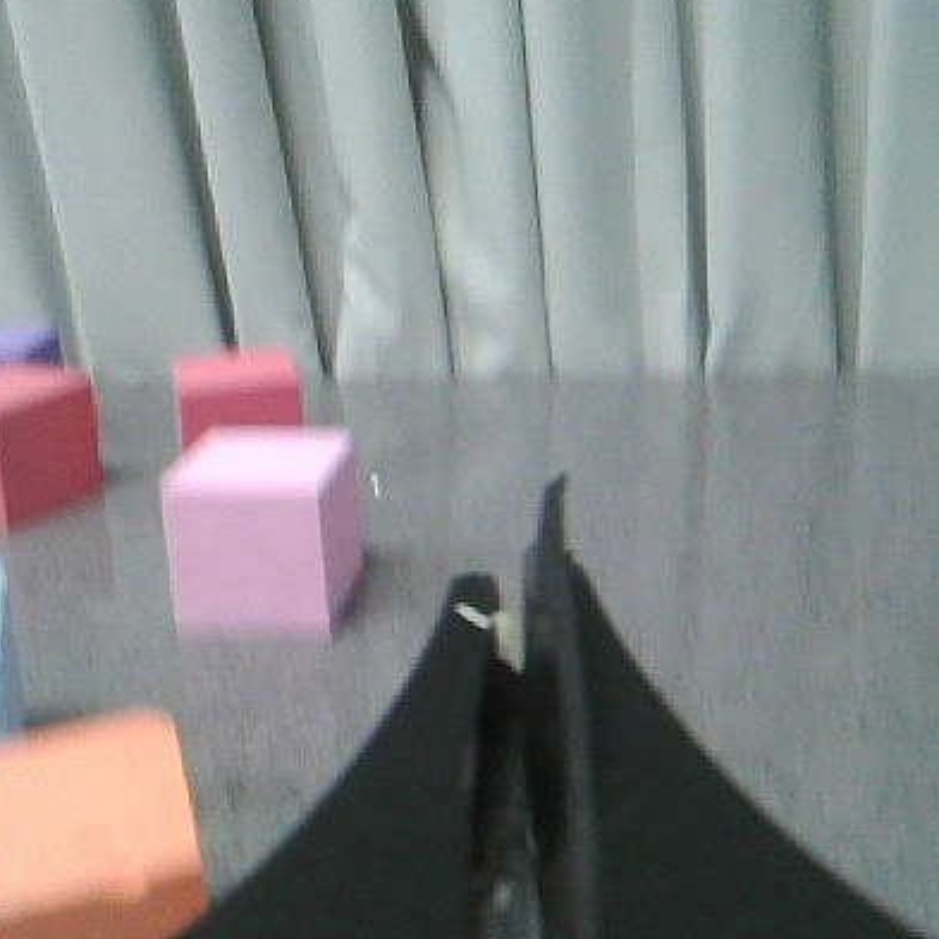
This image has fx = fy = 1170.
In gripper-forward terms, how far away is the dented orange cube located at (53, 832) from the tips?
Estimated 4.1 inches.
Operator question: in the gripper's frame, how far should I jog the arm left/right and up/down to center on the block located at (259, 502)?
Move 3.8 inches left and 5.8 inches down.
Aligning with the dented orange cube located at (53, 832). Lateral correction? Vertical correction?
You'd go 3.9 inches left and 4.7 inches down.
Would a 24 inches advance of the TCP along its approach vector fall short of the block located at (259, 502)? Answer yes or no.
No.
